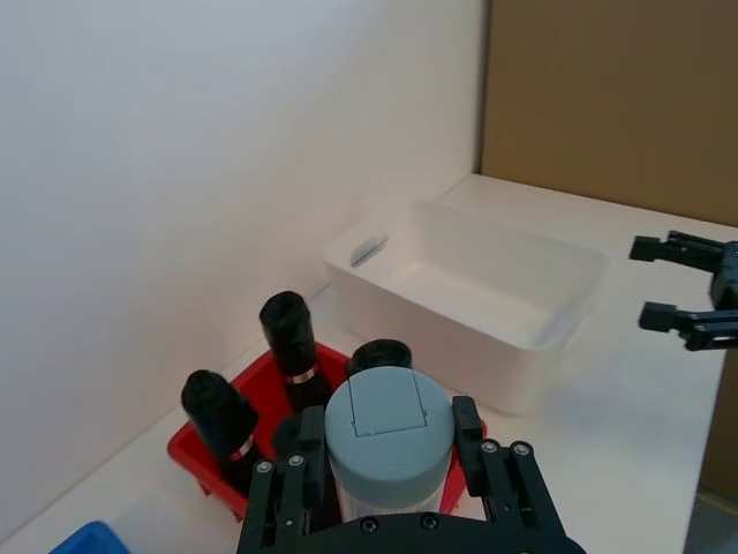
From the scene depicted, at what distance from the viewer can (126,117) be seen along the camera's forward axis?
39.2cm

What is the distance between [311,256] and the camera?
653mm

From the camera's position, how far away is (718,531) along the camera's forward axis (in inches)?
37.02

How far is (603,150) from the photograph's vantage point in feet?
2.64

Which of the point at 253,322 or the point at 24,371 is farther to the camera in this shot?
the point at 253,322

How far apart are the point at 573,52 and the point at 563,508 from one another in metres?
0.71

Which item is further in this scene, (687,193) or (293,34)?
(687,193)

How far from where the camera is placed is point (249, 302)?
58.0 cm

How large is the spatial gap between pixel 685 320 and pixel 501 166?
0.71 metres

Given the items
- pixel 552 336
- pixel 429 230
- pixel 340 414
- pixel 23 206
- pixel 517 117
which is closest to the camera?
pixel 340 414

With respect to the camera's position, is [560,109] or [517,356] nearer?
[517,356]

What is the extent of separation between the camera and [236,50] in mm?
459

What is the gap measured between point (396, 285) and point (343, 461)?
512mm

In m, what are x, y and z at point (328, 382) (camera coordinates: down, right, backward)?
(0.116, -0.044, -0.471)

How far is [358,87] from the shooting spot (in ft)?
2.04

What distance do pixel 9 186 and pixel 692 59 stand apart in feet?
2.82

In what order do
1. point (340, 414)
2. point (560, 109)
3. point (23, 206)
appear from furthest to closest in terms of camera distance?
point (560, 109), point (23, 206), point (340, 414)

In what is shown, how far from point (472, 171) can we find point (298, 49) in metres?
0.56

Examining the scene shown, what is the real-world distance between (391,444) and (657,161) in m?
0.80

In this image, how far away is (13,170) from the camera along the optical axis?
33.8 centimetres

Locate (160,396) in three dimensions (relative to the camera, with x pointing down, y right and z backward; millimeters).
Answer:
(141, -237, -509)

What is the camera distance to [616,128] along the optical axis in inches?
30.54

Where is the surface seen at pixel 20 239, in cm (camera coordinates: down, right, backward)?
(-2.5, -27.6, -35.4)
